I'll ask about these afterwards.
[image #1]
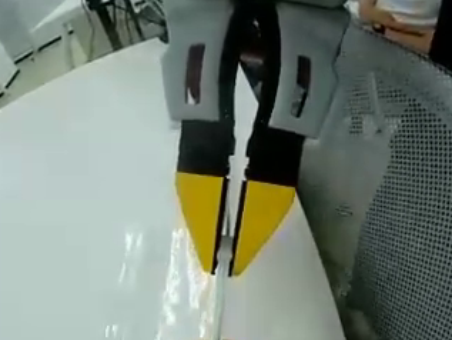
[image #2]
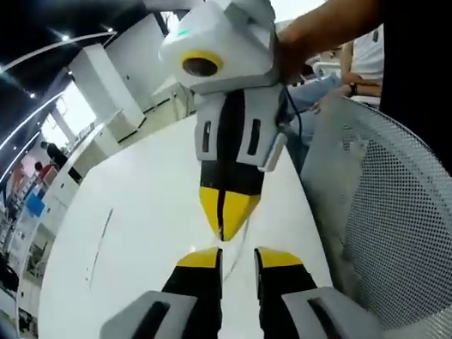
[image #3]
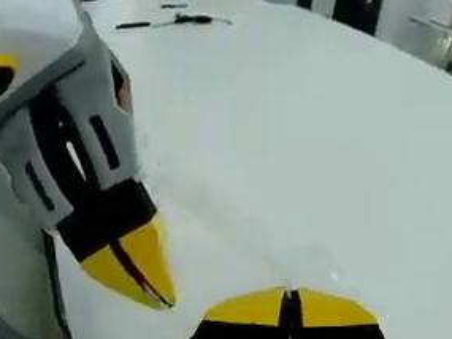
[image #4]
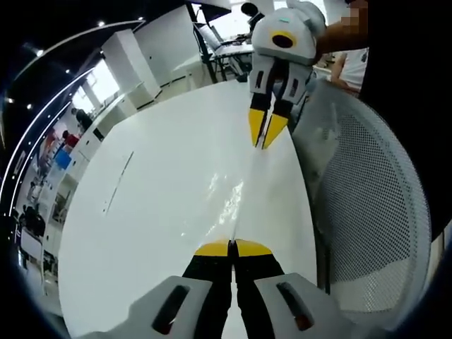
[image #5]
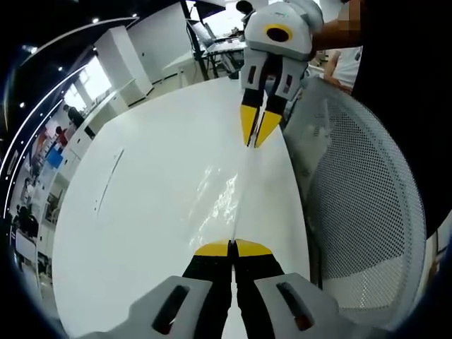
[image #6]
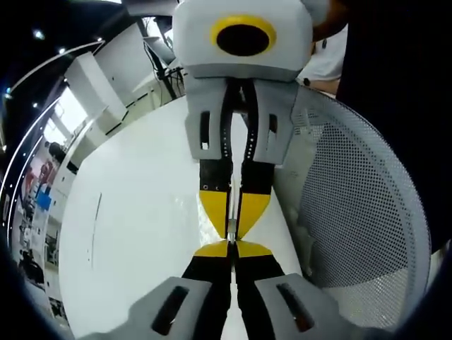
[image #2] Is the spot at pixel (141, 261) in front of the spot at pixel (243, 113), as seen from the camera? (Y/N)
N
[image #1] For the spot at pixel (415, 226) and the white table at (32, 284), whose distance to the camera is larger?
The white table at (32, 284)
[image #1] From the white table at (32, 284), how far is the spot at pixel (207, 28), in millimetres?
354 mm
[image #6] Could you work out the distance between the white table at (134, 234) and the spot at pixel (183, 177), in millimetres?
197 mm
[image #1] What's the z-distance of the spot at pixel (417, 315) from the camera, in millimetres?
180 mm
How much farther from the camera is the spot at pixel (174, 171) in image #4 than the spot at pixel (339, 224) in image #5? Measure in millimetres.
211 mm
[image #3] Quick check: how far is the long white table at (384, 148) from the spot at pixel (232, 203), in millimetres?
305 mm
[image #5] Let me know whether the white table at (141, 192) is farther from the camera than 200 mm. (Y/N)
Y
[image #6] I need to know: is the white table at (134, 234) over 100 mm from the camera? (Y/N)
Y
